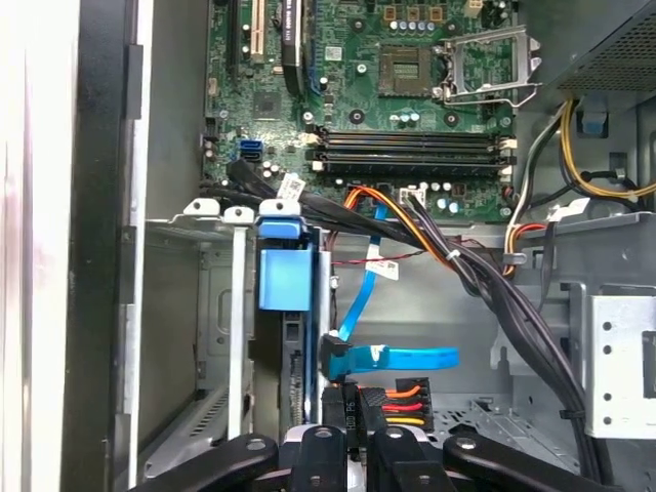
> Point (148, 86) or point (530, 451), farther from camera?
point (530, 451)
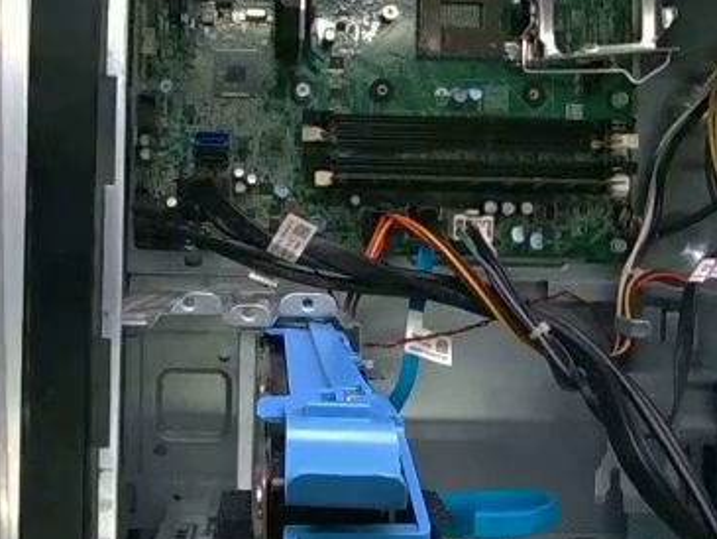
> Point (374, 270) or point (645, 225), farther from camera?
point (645, 225)
